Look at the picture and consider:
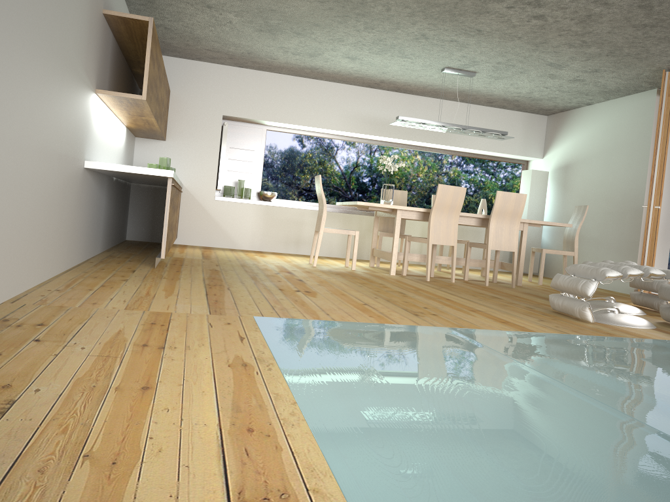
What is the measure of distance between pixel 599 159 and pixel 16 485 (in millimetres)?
7889

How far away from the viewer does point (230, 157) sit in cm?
821

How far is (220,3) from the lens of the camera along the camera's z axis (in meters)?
5.43

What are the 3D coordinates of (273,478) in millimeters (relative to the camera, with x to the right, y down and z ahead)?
(-129, 513, 1213)

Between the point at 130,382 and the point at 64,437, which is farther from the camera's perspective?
the point at 130,382

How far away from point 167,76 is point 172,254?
276 centimetres

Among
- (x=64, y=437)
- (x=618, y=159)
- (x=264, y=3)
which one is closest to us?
(x=64, y=437)

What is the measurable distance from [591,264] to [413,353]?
2.59m

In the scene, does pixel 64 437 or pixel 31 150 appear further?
pixel 31 150

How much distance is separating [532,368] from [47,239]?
9.22 feet

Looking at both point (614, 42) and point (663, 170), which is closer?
point (614, 42)

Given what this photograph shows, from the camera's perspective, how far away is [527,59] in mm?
6204

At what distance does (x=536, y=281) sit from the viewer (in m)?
7.54

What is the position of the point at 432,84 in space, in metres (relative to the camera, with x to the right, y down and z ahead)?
(1.29, -1.98, 7.69)

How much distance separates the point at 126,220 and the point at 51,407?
6.29 metres

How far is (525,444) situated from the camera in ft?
5.11

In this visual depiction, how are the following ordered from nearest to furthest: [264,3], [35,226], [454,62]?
[35,226], [264,3], [454,62]

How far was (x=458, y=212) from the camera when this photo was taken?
6178 millimetres

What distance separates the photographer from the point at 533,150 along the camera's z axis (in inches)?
350

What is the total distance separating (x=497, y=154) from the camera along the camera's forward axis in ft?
29.4

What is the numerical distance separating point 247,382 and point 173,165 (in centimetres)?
626

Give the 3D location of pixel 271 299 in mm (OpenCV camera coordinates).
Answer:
(-401, 420, 3684)

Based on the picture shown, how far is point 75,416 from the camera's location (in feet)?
4.73
